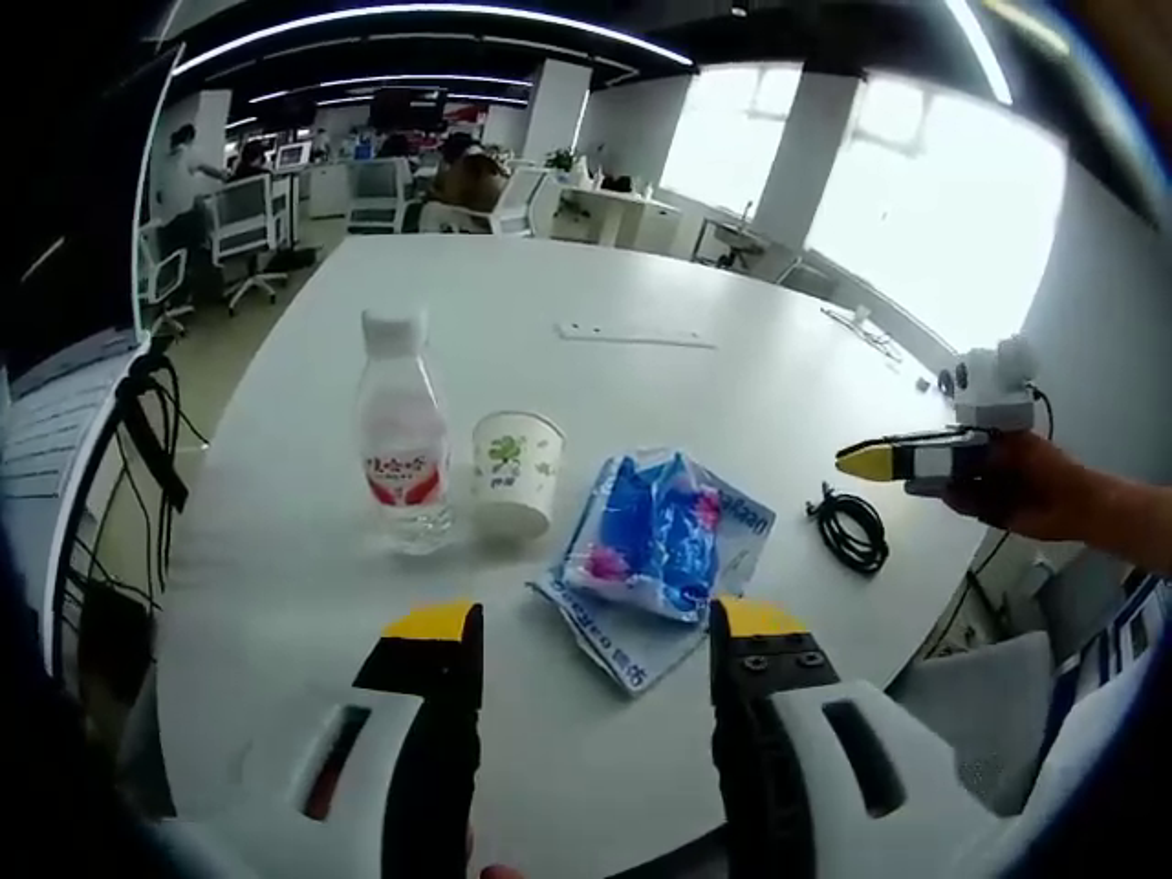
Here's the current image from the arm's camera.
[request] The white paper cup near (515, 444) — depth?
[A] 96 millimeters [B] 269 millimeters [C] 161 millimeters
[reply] B
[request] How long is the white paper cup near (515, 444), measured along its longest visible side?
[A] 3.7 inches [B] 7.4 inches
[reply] A
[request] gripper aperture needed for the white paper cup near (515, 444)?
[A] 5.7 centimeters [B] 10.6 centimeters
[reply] A
